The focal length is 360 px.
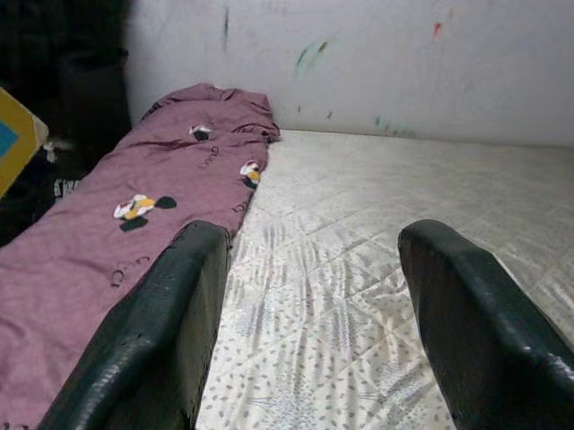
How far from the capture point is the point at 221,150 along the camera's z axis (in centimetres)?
109.5

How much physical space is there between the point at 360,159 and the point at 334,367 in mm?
789

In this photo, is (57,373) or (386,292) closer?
(57,373)

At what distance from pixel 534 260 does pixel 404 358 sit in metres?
0.422

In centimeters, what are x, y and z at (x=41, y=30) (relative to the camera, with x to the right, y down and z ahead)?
(-63.1, -46.0, 94.4)

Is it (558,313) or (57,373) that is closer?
(57,373)

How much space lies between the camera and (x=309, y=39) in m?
1.268

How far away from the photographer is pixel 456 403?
0.074m

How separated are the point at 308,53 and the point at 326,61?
69 mm

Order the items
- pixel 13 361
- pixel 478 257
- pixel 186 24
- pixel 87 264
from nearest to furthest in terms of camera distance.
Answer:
pixel 478 257
pixel 13 361
pixel 87 264
pixel 186 24

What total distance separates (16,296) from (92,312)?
13.5cm

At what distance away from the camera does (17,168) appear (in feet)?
0.701

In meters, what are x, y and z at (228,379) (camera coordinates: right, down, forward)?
(-0.080, 0.227, 0.492)

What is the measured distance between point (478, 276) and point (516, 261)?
2.646ft

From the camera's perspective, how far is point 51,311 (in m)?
0.561

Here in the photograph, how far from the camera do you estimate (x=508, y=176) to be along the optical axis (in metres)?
1.121

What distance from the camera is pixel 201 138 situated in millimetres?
1134

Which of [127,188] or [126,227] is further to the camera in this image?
[127,188]

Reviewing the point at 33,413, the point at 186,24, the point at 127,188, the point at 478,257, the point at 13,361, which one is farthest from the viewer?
the point at 186,24

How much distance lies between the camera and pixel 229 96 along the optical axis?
1.317 m

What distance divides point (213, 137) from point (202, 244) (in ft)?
3.660

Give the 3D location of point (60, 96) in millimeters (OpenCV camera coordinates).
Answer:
(-657, -330, 1060)

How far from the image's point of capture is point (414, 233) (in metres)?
0.097
